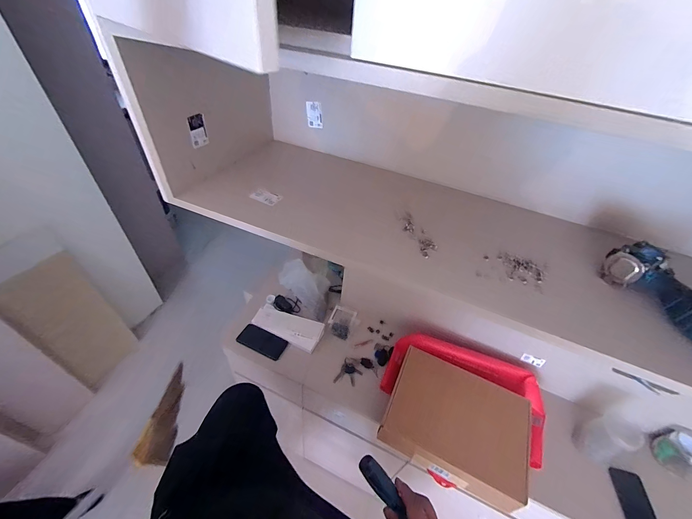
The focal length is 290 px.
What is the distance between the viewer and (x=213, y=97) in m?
0.57

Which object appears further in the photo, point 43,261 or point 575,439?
point 43,261

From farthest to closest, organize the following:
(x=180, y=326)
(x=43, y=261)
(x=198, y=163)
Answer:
(x=180, y=326) > (x=43, y=261) > (x=198, y=163)

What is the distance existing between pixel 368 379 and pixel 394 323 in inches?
8.74

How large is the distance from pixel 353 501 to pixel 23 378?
1.69 meters

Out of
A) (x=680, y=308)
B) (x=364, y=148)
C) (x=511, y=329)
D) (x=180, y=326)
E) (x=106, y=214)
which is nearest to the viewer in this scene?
(x=680, y=308)

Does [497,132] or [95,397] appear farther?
[95,397]

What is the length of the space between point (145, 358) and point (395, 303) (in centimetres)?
178.6

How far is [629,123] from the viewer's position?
53.0cm

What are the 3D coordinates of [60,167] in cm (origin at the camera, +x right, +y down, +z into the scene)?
(-126.0, -40.5, 128.9)

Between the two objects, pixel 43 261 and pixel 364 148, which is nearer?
pixel 364 148

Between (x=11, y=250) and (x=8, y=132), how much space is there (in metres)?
0.53

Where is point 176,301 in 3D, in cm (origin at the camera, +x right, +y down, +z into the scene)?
(-126.7, 31.4, 218.7)

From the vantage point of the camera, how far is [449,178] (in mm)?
766

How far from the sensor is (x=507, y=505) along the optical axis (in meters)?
0.69

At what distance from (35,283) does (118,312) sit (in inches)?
20.79

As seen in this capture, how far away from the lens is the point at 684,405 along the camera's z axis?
3.427ft

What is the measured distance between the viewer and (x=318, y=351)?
3.341 feet

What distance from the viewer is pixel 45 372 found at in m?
1.52

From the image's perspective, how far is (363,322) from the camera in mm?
1072

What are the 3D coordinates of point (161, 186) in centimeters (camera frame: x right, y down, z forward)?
(-35.9, -14.3, 56.9)

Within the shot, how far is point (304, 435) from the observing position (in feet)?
3.90

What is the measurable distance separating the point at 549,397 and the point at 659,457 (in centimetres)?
27.3
